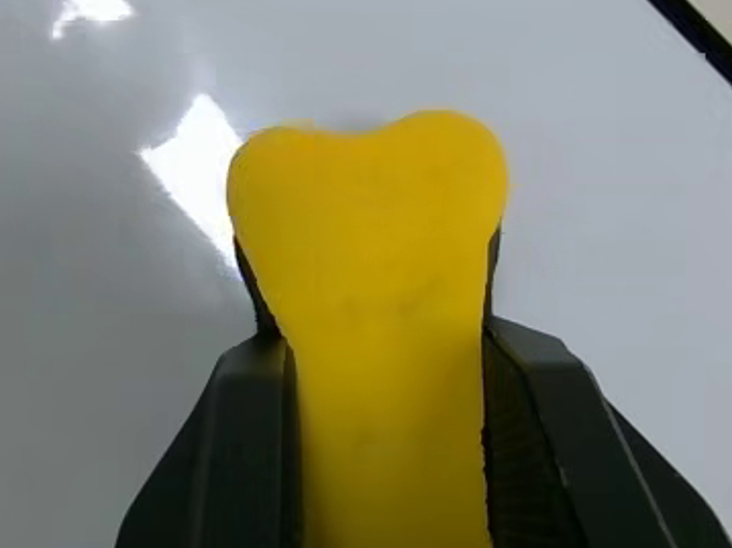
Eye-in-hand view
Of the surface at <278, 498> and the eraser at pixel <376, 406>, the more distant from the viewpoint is the eraser at pixel <376, 406>.
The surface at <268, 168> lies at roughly 4 in from the camera.
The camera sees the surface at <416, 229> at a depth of 4 in.
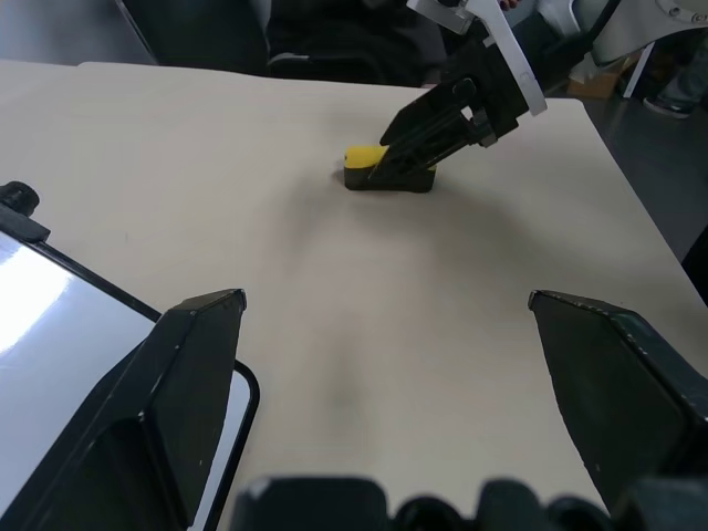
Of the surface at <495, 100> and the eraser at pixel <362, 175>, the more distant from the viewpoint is the eraser at pixel <362, 175>.
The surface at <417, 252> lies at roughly 12 in from the camera.
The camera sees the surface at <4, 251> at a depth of 7 in.
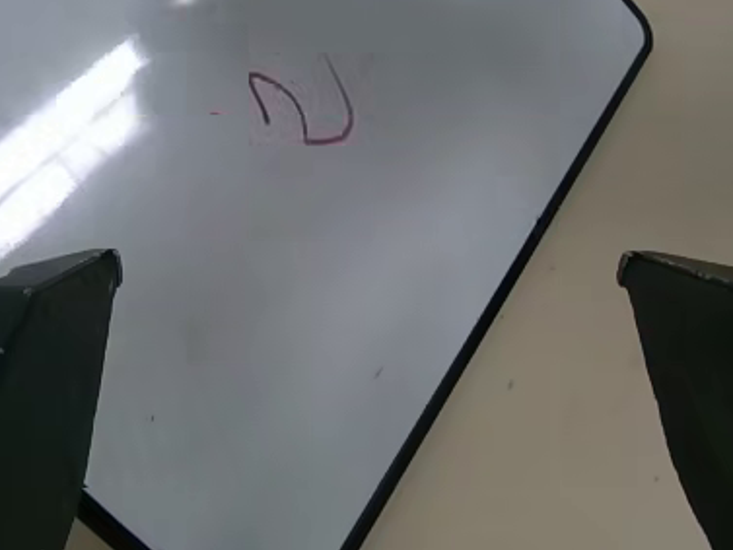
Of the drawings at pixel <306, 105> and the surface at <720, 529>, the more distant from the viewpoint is the drawings at pixel <306, 105>.
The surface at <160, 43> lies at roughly 9 in from the camera.
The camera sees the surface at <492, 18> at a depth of 12 in.
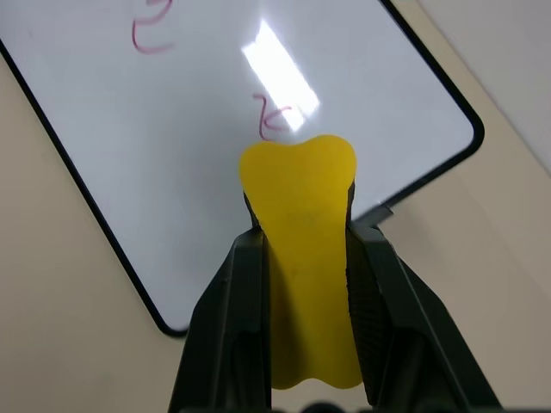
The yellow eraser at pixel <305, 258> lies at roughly 3 in from the camera.
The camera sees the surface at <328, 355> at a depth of 3 in.
